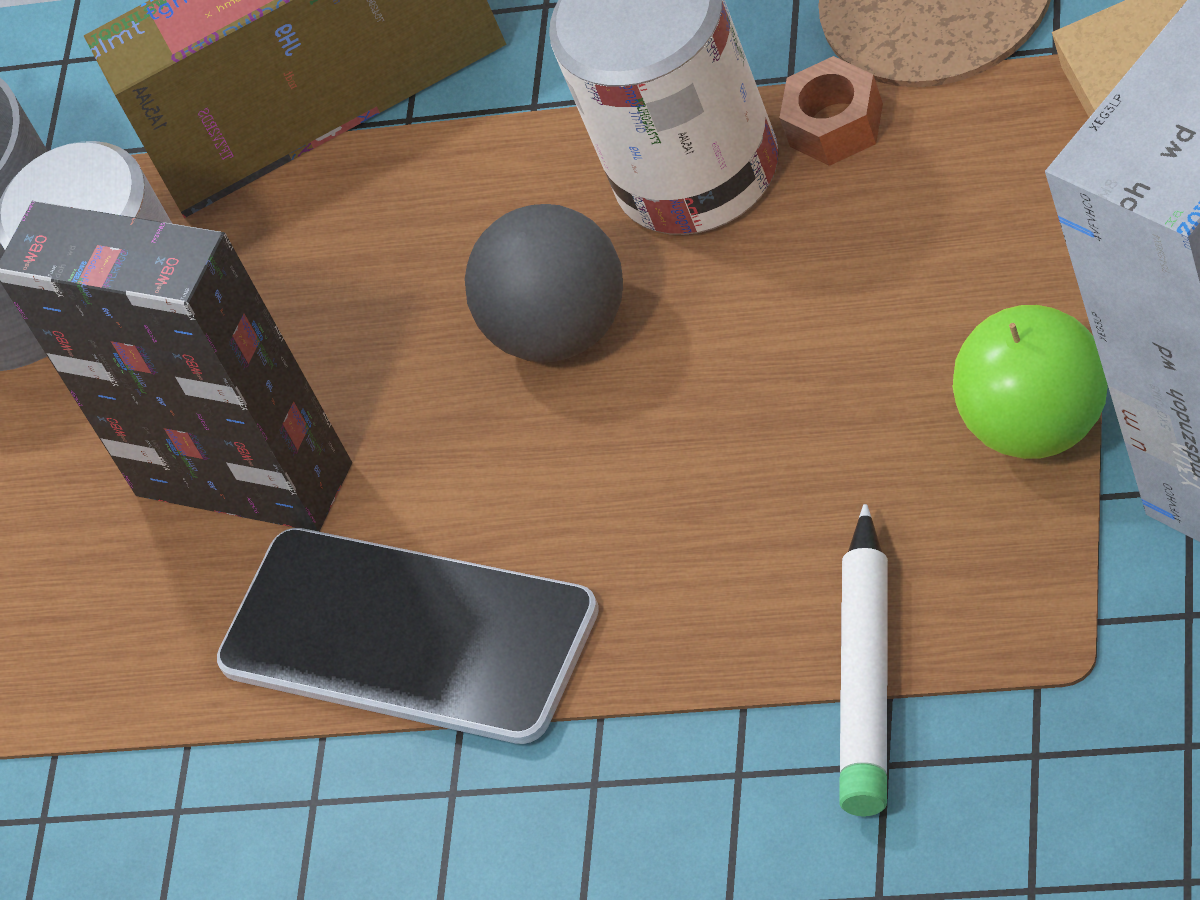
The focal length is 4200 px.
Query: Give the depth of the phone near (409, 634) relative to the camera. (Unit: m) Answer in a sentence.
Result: The phone near (409, 634) lies at roughly 1.7 m from the camera.
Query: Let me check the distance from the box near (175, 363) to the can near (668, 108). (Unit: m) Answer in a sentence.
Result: Between the box near (175, 363) and the can near (668, 108), the distance is 0.2 m.
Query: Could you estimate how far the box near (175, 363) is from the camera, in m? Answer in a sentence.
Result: Relative to the camera, the box near (175, 363) sits at a depth of 1.7 m.
